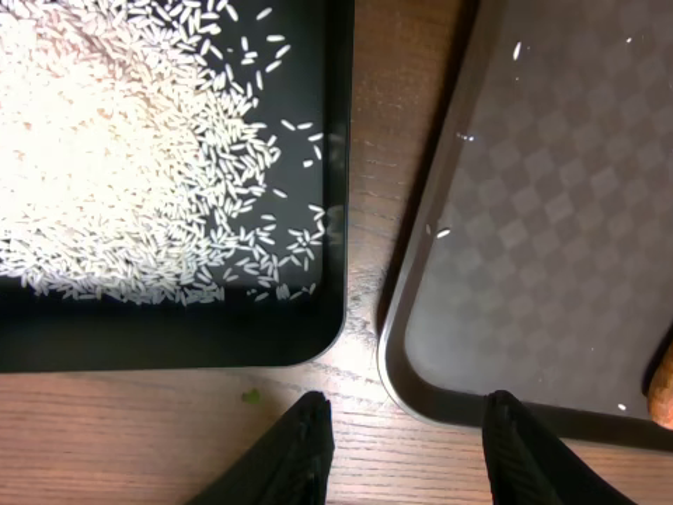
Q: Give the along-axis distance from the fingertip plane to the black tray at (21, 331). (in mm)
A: 87 millimeters.
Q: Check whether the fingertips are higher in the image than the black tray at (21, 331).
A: No.
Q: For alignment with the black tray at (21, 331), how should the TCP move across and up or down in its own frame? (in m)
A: Left 0.162 meters, down 0.043 meters.
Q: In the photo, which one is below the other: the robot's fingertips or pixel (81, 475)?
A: Pixel (81, 475).
